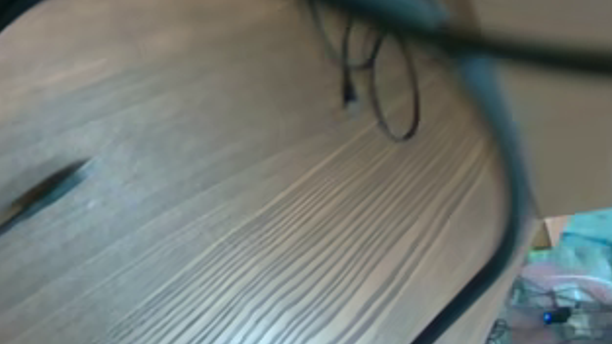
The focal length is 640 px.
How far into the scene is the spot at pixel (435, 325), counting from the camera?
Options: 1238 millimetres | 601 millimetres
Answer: 601 millimetres
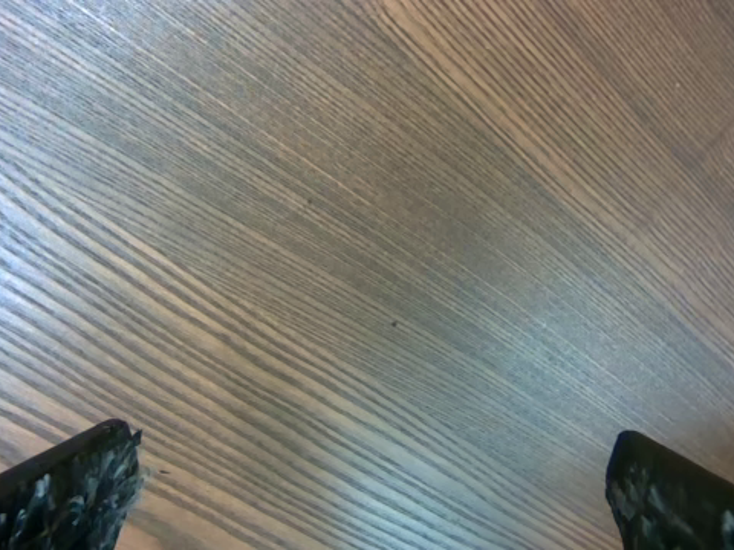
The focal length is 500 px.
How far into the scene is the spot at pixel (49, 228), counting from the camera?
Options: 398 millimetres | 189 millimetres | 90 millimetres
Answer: 189 millimetres
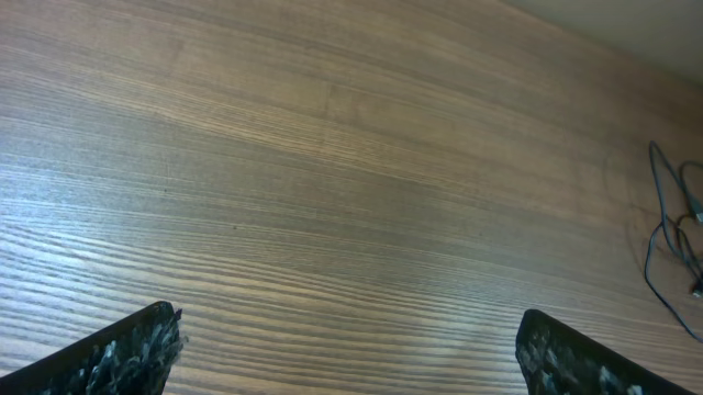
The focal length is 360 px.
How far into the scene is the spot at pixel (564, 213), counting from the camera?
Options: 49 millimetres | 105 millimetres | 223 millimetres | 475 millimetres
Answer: 475 millimetres
